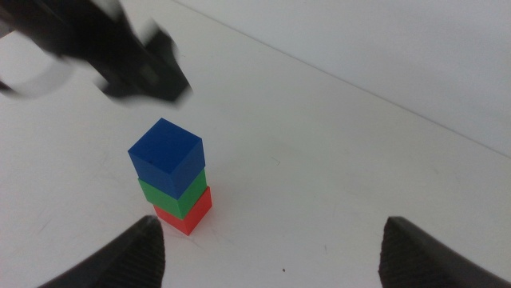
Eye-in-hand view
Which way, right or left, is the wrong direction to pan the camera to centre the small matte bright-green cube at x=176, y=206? Right
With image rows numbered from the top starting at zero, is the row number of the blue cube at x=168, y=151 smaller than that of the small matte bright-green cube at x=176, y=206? Yes
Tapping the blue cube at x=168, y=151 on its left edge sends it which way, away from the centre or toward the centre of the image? Toward the centre
